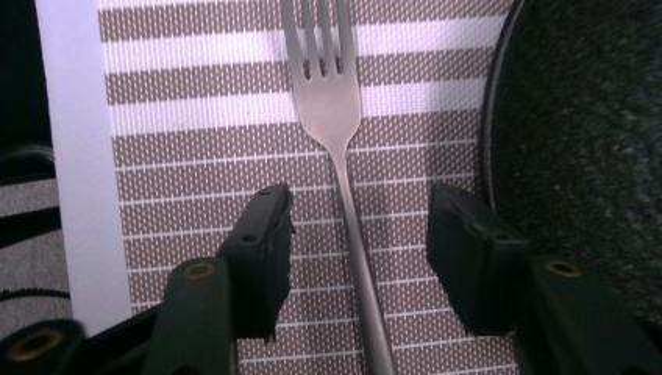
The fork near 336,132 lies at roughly 12.4 cm from the camera.
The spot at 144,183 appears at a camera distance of 12.5 cm.
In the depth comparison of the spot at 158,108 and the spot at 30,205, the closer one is the spot at 158,108.
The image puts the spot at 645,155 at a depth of 12.2 cm.
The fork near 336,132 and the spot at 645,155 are 11.2 cm apart.
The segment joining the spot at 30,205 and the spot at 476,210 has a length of 94.6 cm.
